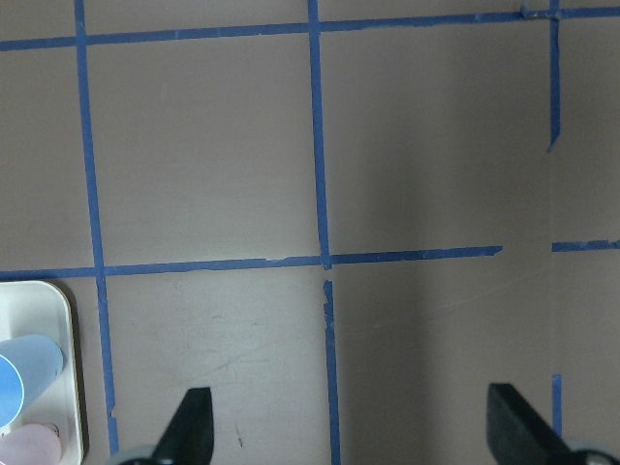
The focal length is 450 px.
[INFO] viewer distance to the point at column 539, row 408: 48.3 cm.
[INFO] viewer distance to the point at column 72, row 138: 46.7 cm.
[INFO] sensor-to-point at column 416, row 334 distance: 47.8 cm.
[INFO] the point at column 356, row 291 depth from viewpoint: 47.6 cm.
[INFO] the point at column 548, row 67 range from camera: 45.8 cm.
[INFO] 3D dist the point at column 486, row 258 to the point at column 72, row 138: 45.1 cm.
